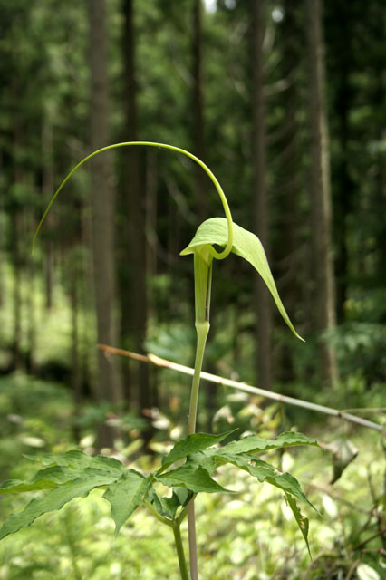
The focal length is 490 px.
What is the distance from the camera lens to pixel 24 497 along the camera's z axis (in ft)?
5.89

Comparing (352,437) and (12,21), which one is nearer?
(352,437)

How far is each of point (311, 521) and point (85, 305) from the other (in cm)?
2079

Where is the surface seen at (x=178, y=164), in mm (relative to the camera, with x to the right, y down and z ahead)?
(-432, -3629, 14195)

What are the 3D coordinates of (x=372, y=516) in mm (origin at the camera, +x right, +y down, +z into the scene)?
(490, 616, 1337)

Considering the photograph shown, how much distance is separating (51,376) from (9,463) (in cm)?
1115

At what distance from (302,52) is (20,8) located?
993cm

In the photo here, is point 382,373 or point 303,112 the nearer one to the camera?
point 382,373

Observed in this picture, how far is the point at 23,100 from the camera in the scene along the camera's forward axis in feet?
56.9

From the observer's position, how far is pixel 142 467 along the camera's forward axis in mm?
2211

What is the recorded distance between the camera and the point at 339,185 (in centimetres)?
1130

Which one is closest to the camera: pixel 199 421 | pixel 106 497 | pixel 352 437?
pixel 106 497

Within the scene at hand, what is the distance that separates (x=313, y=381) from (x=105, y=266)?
386cm

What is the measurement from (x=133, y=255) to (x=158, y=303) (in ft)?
27.8

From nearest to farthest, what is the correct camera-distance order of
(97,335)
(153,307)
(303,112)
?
(97,335) < (303,112) < (153,307)

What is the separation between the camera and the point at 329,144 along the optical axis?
13.2 m

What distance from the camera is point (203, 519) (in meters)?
1.71

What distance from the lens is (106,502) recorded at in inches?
71.4

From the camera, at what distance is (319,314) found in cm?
766

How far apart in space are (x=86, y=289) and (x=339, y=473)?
22.6m

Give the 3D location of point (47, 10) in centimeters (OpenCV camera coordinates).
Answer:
(-498, -956, 1680)

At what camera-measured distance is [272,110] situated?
12625mm
